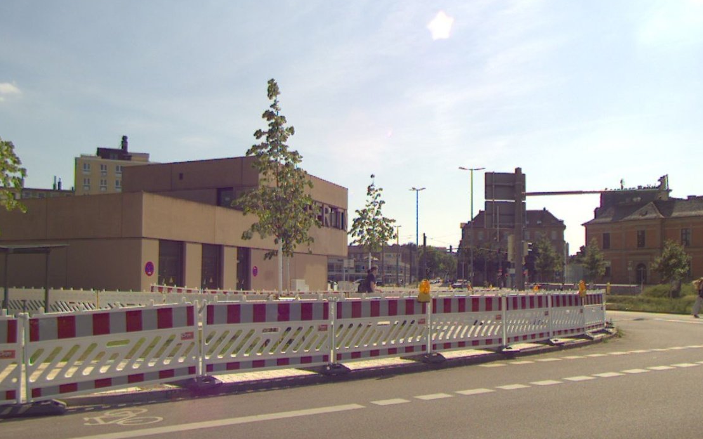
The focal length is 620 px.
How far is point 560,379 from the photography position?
8863 millimetres

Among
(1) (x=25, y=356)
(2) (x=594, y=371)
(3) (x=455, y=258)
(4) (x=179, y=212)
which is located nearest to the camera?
(2) (x=594, y=371)

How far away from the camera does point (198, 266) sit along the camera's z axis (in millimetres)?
27499

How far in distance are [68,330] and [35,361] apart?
3.94 m

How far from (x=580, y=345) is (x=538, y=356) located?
244 centimetres

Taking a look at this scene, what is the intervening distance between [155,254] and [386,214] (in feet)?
33.0

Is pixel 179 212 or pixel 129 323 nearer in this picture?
pixel 129 323

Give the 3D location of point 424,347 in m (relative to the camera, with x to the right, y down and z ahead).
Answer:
(1.25, 2.12, 10.78)

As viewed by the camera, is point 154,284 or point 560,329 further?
point 154,284

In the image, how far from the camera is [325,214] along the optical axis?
40969 mm

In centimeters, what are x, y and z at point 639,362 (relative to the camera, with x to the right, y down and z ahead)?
(473, 229, 1056)

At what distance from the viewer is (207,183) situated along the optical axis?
33354 millimetres

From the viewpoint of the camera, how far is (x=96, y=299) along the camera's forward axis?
65.5 ft

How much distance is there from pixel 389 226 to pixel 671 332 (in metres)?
12.9

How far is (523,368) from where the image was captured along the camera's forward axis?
9793 mm

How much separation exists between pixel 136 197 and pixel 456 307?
52.9ft

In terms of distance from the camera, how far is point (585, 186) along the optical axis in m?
29.0

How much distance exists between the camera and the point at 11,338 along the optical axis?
684cm

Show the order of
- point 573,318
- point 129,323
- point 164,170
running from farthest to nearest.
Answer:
point 164,170, point 573,318, point 129,323

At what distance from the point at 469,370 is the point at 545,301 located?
483cm

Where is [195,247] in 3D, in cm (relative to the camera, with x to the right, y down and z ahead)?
(-688, 119, 2692)

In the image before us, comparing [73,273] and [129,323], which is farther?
[73,273]

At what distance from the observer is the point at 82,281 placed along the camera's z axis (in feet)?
79.9
